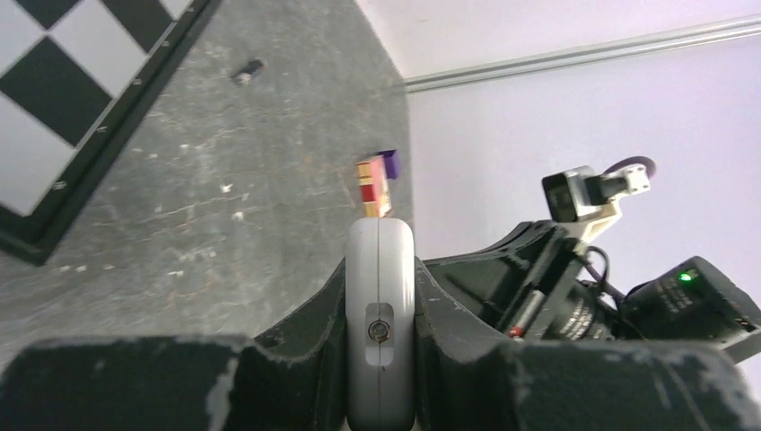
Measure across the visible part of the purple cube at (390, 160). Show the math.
Physical span: about 4.9 cm
Edges: (386, 150), (397, 177)
Span in the image = sqrt((397 - 386)^2 + (177 - 150)^2) = 29 px
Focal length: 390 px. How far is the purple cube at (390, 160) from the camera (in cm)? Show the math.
Distance from the camera = focal length * physical span / span in the image = 390 * 4.9 / 29 = 65.9 cm
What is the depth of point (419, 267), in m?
0.127
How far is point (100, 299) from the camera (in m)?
0.198
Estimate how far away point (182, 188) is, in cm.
25.5
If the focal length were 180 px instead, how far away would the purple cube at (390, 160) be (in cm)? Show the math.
Distance from the camera = focal length * physical span / span in the image = 180 * 4.9 / 29 = 30.4 cm
